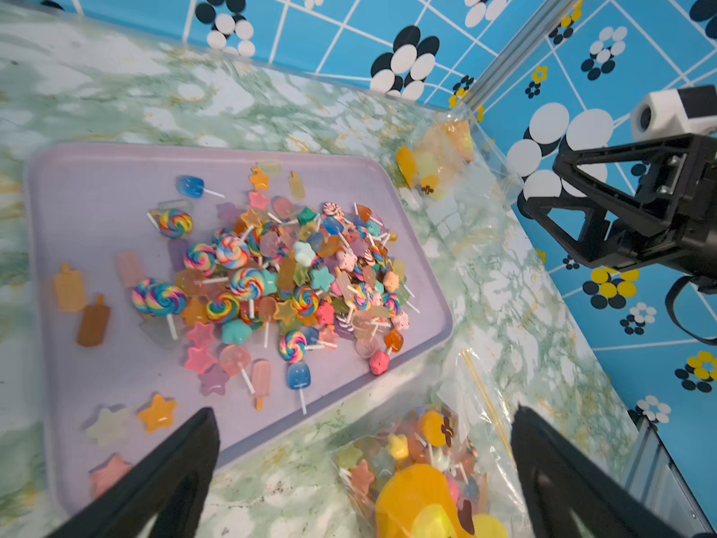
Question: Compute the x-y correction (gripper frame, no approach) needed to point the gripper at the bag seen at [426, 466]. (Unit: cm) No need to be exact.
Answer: Move the gripper 6 cm to the right and 19 cm down.

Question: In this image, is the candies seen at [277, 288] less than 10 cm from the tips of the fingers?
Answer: No.

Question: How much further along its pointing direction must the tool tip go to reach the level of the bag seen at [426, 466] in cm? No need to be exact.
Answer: About 9 cm.

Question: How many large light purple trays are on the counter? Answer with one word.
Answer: One

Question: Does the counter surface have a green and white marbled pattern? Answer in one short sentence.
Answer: Yes, the surface has a green and white marbled pattern.

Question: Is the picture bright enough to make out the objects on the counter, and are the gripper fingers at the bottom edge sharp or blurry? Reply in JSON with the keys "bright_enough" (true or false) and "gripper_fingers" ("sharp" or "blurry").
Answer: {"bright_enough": true, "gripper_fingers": "blurry"}

